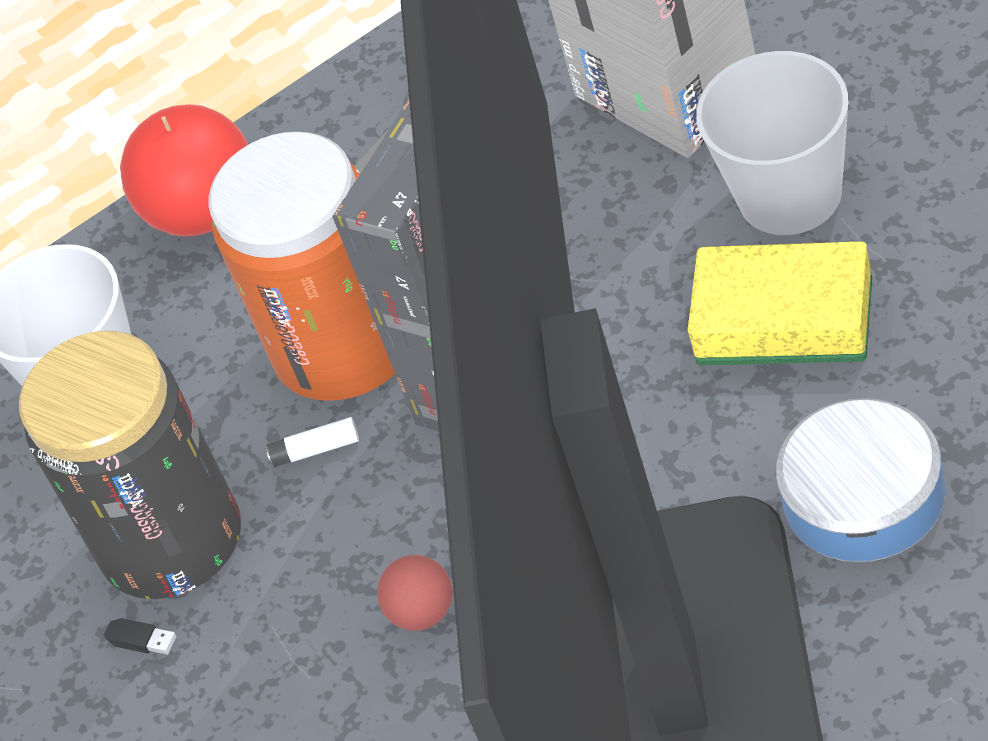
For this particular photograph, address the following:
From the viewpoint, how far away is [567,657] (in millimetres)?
1108

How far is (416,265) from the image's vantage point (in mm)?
1465

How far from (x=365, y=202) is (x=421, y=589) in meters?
0.203

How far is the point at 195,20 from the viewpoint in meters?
3.018

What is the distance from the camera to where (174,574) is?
1.536 m

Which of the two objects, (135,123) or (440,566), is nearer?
(440,566)

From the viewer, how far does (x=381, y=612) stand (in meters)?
1.522

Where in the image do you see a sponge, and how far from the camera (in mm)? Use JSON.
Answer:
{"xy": [780, 304], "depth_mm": 1550}

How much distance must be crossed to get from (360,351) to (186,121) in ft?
0.647

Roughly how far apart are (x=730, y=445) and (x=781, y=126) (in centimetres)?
20.8

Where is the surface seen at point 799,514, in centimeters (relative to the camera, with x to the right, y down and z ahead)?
(15.7, 7.4, 146.3)

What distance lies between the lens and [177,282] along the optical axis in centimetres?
169.9

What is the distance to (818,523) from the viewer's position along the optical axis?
145.7 centimetres

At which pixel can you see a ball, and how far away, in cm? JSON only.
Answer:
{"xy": [414, 593], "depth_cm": 148.0}

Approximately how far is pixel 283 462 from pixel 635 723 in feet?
0.901

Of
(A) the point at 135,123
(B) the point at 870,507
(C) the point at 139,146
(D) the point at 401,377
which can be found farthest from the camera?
(A) the point at 135,123

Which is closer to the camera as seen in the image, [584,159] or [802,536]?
[802,536]

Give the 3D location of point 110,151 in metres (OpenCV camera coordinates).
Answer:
(-0.393, -0.225, 2.926)

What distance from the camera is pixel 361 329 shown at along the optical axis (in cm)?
157.2
